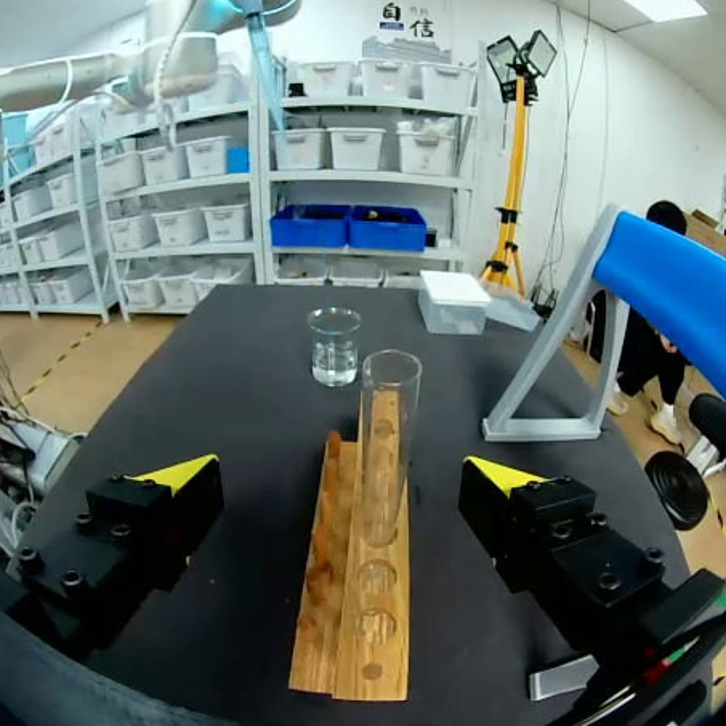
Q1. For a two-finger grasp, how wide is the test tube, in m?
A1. 0.019 metres

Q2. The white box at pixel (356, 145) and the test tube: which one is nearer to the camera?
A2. the test tube

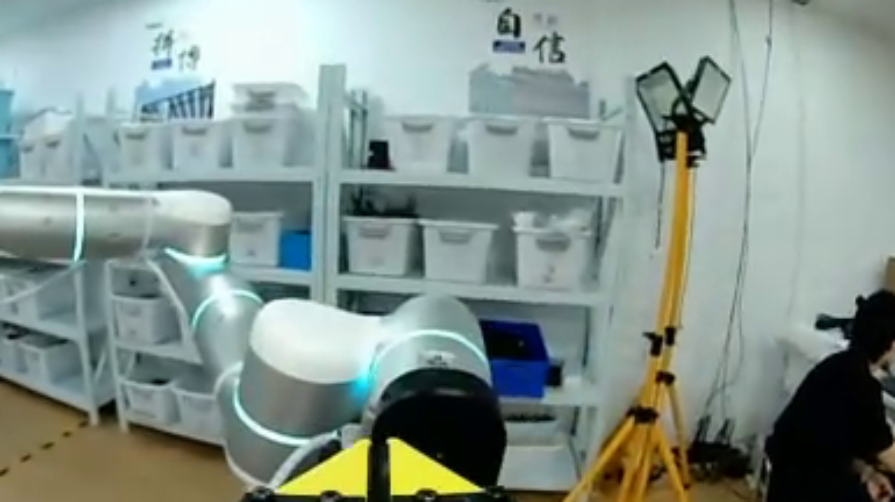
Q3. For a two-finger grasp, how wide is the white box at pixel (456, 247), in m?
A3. 0.249 metres

